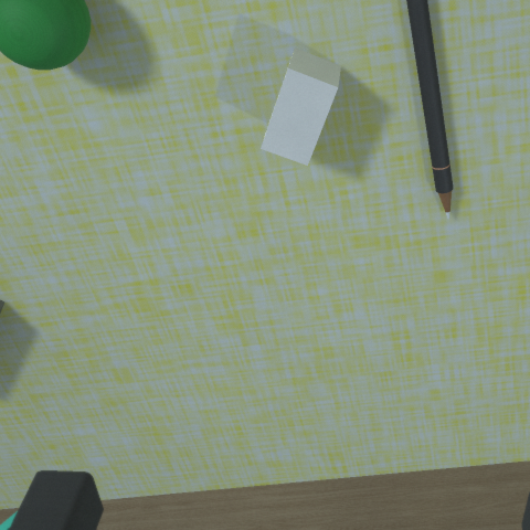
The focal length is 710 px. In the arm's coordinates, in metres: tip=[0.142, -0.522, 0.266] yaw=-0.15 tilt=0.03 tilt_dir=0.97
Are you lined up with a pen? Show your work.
Pen: pixel (431, 98)
Where the gripper would land: (355, 41)
Gap right in the picture ≈ 0.036 m
Gap up in the picture ≈ -0.024 m
Picture right, in the arm's axes = (cos(yaw), sin(yaw)) = (cos(-0.15), sin(-0.15)) = (0.989, -0.149)
Picture up, in the arm's axes = (-sin(yaw), cos(yaw)) = (0.149, 0.989)
Move = gap right · picture right + gap up · picture up = 0.036 · (0.989, -0.149) + (-0.024) · (0.149, 0.989) = (0.032, -0.029) m
Goal = tip + move = (0.142, -0.522) + (0.032, -0.029) = (0.174, -0.551) m
Length of the move = √(0.032² + (-0.029)²) = 0.043 m
Lined up (within 0.02 m)? 0.043 ≥ 0.02, so no
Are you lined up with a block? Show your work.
Block: pixel (301, 106)
Where the gripper would land: (355, 41)
Gap right in the picture ≈ -0.023 m
Gap up in the picture ≈ -0.021 m
Picture right, in the arm's axes = (cos(yaw), sin(yaw)) = (cos(-0.15), sin(-0.15)) = (0.989, -0.149)
Picture up, in the arm's axes = (-sin(yaw), cos(yaw)) = (0.149, 0.989)
Move = gap right · picture right + gap up · picture up = -0.023 · (0.989, -0.149) + (-0.021) · (0.149, 0.989) = (-0.026, -0.017) m
Goal = tip + move = (0.142, -0.522) + (-0.026, -0.017) = (0.116, -0.539) m
Length of the move = √((-0.026)² + (-0.017)²) = 0.031 m
Lined up (within 0.02 m)? 0.031 ≥ 0.02, so no
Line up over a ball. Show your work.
Ball: pixel (38, 30)
Where the gripper would land: (355, 41)
Gap right in the picture ≈ -0.130 m
Gap up in the picture ≈ 0.015 m
Picture right, in the arm's axes = (cos(yaw), sin(yaw)) = (cos(-0.15), sin(-0.15)) = (0.989, -0.149)
Picture up, in the arm's axes = (-sin(yaw), cos(yaw)) = (0.149, 0.989)
Move = gap right · picture right + gap up · picture up = -0.130 · (0.989, -0.149) + 0.015 · (0.149, 0.989) = (-0.126, 0.034) m
Goal = tip + move = (0.142, -0.522) + (-0.126, 0.034) = (0.016, -0.488) m
Length of the move = √((-0.126)² + 0.034²) = 0.131 m
Lined up already (within 0.02 m)? 0.131 ≥ 0.02, so no
